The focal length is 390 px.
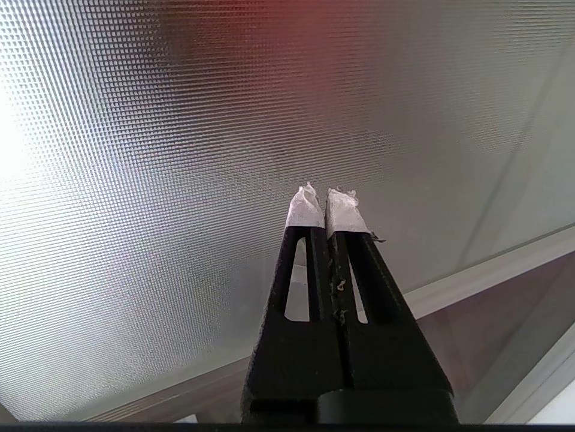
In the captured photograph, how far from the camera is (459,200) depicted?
1.262 feet

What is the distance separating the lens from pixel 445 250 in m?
0.428

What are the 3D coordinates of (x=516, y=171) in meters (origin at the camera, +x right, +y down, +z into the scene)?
(0.226, -0.044, 0.379)

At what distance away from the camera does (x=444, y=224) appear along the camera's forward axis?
15.79 inches

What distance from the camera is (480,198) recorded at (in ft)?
1.282

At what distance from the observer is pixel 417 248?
0.412m

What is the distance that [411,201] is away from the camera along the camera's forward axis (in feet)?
1.216

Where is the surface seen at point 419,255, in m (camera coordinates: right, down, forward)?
(0.143, 0.043, 0.419)

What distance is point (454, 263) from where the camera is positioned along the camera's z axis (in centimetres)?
44.5

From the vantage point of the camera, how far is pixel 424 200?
37.3cm

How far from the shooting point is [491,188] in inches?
15.22
